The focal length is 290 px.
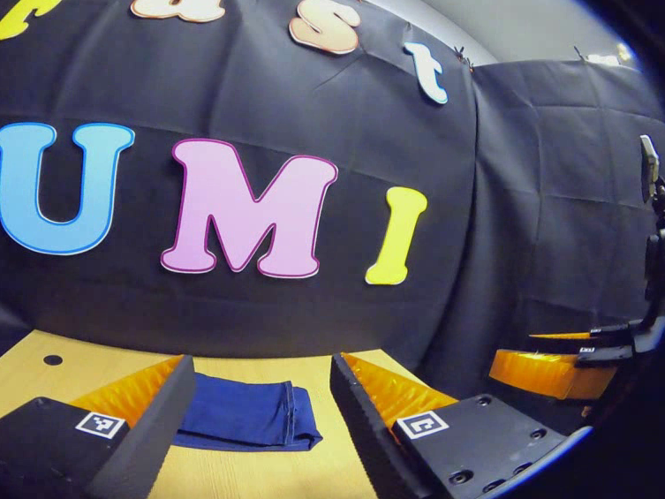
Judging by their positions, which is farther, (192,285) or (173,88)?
(192,285)

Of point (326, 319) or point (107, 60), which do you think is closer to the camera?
point (107, 60)

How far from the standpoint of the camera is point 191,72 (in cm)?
32.3

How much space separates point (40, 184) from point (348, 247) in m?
0.578

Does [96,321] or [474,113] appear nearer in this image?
[96,321]

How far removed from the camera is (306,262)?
1.703 feet

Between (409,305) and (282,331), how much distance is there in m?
0.334

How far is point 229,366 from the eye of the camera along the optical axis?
505 mm

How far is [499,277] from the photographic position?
2.174 ft

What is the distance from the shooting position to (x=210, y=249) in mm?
430

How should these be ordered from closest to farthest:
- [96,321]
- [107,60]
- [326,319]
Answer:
1. [107,60]
2. [96,321]
3. [326,319]

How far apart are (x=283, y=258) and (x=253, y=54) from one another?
0.417 meters

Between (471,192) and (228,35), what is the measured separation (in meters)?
0.699

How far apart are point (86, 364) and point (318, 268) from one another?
1.661ft

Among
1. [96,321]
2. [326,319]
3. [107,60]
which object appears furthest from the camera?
[326,319]

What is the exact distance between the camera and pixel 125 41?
0.250 metres

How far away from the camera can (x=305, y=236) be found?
0.499 m

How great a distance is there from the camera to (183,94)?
32.9cm

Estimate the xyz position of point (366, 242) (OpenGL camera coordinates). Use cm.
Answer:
(7.1, 1.5, -57.0)

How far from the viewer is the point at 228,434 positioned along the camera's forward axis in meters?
0.320

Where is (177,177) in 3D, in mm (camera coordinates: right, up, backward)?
(-231, 123, -367)

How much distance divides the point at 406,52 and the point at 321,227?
520 millimetres

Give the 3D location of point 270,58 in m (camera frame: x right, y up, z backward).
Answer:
(-0.083, 0.370, -0.372)
